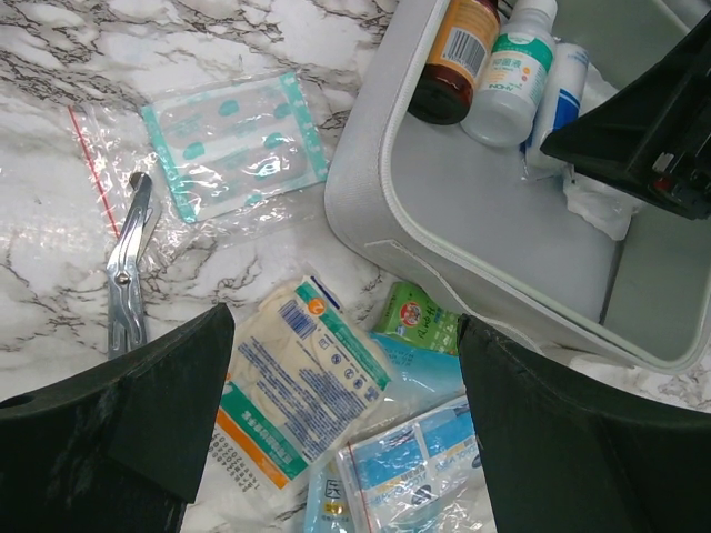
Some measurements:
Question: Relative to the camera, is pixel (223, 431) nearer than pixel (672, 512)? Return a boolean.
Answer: false

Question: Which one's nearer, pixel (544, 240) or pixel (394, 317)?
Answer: pixel (394, 317)

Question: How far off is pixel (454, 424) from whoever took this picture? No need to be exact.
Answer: around 11 inches

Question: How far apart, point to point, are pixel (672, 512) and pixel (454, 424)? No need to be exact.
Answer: around 9 inches

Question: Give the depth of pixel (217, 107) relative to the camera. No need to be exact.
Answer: around 10 inches

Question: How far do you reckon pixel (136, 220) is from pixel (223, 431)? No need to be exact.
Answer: around 5 inches

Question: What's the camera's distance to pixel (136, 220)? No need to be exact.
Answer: around 9 inches

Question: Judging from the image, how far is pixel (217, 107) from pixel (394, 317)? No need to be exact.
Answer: around 6 inches

